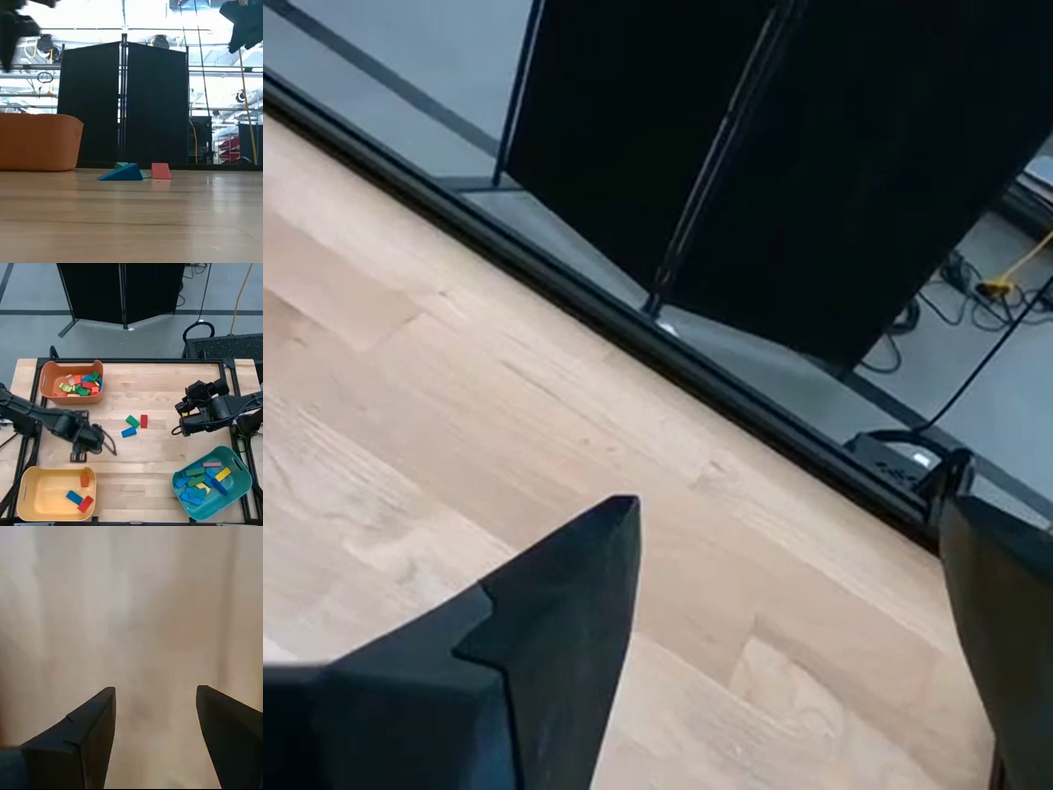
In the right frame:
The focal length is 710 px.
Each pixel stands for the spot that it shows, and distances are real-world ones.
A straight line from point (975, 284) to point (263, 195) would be 2.35 meters long.
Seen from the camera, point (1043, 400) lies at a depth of 2.11 meters.
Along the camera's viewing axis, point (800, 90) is 1.29 meters out.
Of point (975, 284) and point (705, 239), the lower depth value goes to point (705, 239).
